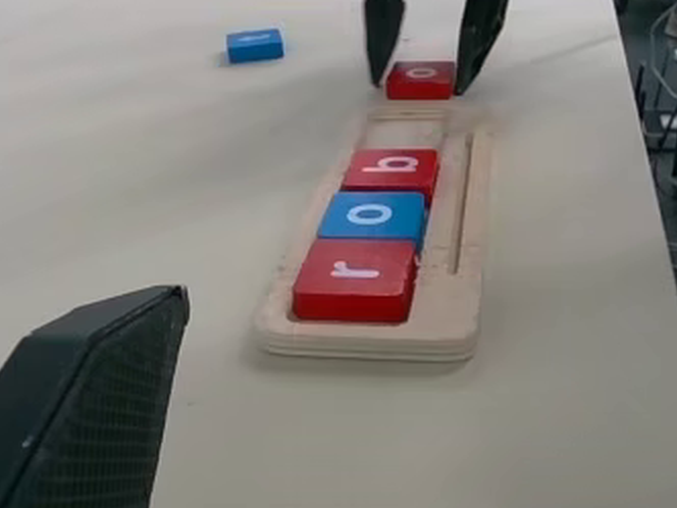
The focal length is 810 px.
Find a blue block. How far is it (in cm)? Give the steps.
Location: (247, 47)
Edge pixels: (227, 48), (281, 44)
Span in the image = sqrt((281 - 227)^2 + (48 - 44)^2) = 54 px
True span ≈ 2.9 cm
Distance from the camera = focal length * true span / span in the image = 810 * 2.9 / 54 = 43.5 cm
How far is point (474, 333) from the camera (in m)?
0.206
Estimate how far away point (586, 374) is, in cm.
20.1
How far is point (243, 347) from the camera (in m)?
0.218
